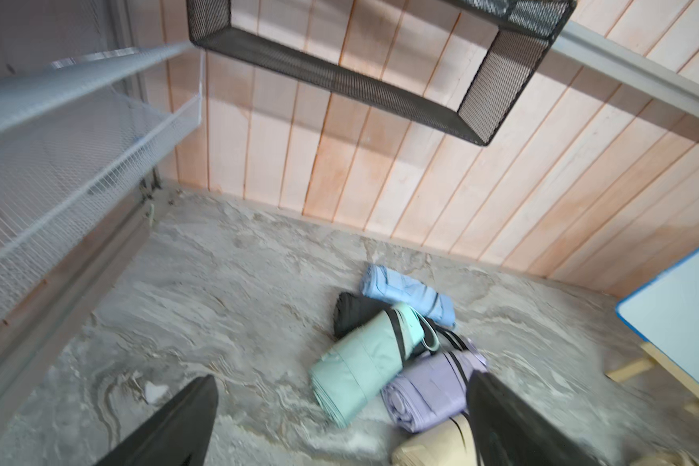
Operator: Do we move right or left to line up with the mint umbrella at (360, 364)?
Robot: Right!
Operator: How deep is the mint umbrella at (360, 364) relative to the fingertips, in the gripper's pointing direction?
Robot: About 0.148 meters, forward only.
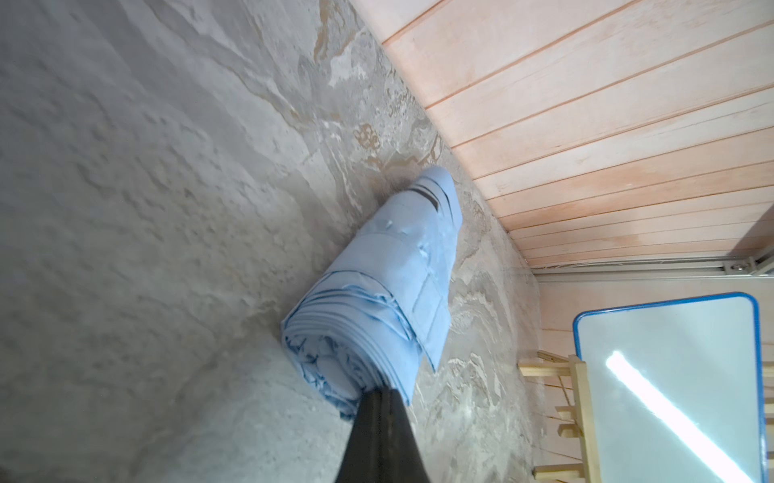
Operator: How deep is the blue umbrella at (389, 271) relative to the fingertips, in the gripper's pointing direction?
Robot: About 0.031 meters, forward only.
